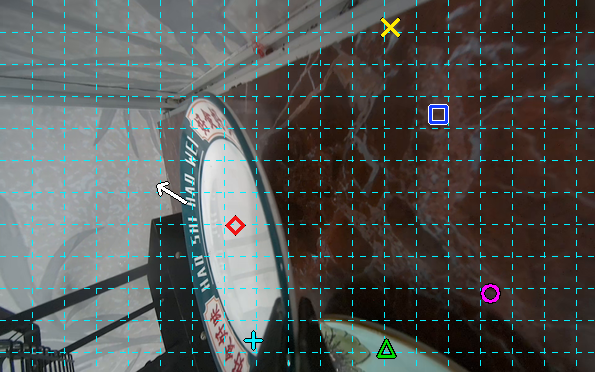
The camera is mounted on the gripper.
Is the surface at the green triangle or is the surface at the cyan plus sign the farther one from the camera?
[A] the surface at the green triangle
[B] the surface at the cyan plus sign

B

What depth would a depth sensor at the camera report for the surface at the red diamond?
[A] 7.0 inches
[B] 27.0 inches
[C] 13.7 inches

A

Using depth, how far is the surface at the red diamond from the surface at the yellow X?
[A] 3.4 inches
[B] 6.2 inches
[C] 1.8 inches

B

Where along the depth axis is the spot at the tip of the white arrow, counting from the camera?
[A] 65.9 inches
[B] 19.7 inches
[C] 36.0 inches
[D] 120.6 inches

B

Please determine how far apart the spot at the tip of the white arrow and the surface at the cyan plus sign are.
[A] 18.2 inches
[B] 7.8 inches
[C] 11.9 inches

A

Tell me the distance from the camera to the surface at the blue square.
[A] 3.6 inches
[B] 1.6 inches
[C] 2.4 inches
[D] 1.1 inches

A

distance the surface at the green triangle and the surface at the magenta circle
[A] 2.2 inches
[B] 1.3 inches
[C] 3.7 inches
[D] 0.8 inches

A

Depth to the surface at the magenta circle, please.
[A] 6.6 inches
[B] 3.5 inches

B

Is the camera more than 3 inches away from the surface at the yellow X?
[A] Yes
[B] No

A

